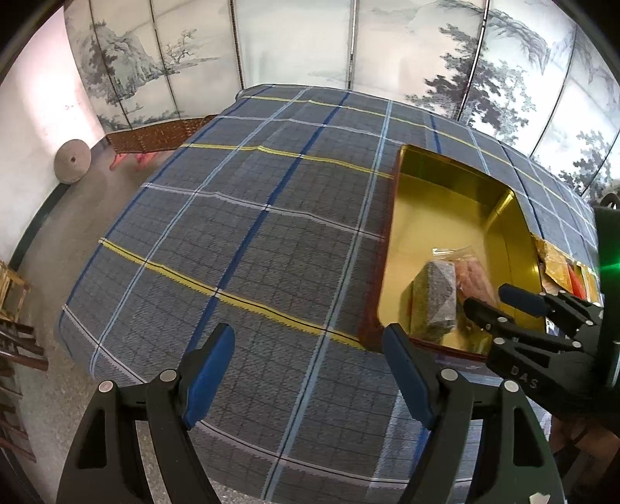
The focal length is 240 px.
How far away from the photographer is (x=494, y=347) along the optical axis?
0.098 metres

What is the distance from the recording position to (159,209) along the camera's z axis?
0.260 m

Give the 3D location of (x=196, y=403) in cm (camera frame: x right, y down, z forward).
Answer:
(-3.8, 4.7, 6.4)

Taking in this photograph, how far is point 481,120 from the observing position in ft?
2.266

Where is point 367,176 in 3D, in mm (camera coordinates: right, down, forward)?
(76, -113, 288)

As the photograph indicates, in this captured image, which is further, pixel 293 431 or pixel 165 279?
pixel 165 279

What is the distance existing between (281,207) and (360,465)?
0.843ft

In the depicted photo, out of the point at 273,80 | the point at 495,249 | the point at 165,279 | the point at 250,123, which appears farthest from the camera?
the point at 273,80

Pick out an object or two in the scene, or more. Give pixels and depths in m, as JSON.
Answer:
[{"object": "tray", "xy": [446, 194], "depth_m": 0.273}, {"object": "grey block", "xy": [436, 299], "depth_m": 0.161}]

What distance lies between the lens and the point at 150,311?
190 mm

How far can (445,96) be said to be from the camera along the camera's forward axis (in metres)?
0.681

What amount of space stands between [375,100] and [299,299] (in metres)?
0.507

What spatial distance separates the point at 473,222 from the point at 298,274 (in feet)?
0.763

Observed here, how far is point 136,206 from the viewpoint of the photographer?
265mm

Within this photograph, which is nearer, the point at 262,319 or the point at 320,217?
the point at 262,319

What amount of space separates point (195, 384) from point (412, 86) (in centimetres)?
110.9

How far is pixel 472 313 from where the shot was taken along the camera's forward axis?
0.159 meters

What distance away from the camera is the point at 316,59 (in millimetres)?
730
